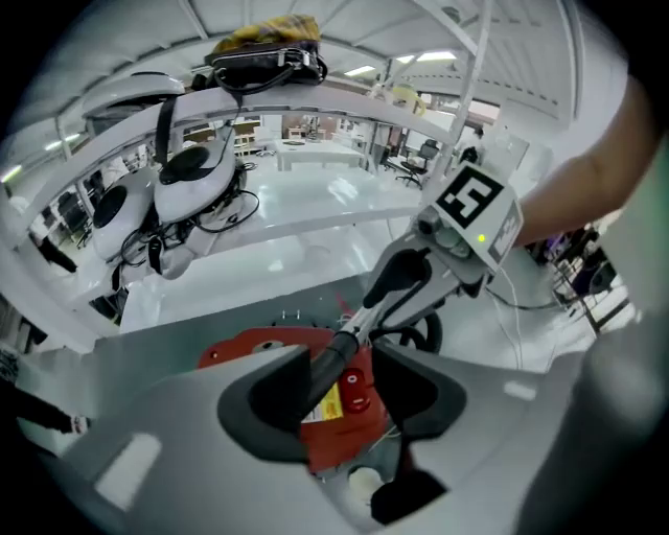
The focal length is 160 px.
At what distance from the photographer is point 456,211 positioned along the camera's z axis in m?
0.127

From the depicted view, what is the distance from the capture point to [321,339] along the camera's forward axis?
0.748 feet

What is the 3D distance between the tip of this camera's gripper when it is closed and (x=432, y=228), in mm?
138

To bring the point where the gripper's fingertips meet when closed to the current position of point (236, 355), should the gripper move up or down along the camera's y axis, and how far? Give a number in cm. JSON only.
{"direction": "down", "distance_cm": 6.0}

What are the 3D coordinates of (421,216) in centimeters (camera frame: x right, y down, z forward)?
(9.2, -5.6, 15.8)

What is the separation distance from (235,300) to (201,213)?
0.534m

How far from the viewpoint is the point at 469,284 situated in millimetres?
124

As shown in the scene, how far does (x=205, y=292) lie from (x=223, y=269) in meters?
0.186

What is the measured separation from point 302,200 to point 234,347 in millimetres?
575

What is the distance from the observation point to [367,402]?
0.159m

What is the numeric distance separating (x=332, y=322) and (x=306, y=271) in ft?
2.177

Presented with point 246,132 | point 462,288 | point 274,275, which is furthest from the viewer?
point 246,132

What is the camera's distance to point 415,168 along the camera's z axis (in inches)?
115.66

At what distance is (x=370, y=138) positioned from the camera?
2.845 ft

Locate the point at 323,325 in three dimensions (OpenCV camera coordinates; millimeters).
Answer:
(-30, 115, 301)

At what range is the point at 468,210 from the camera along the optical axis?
116mm

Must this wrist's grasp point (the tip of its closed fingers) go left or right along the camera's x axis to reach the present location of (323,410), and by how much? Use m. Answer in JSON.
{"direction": "left", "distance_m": 0.026}

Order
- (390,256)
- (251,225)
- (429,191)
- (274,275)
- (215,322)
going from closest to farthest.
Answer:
1. (390,256)
2. (251,225)
3. (215,322)
4. (429,191)
5. (274,275)

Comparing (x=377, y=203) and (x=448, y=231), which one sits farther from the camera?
(x=377, y=203)

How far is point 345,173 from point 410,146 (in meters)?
4.474

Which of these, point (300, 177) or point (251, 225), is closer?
point (251, 225)

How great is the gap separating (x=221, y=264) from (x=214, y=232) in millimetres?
665

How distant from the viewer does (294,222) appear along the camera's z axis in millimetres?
502

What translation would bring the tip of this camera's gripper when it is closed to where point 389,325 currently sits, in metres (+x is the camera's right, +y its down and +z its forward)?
(0.048, 0.010, 0.052)

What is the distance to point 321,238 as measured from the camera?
117.4cm

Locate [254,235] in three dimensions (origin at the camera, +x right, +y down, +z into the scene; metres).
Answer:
(-0.269, -0.104, 0.464)

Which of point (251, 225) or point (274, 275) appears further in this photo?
point (274, 275)
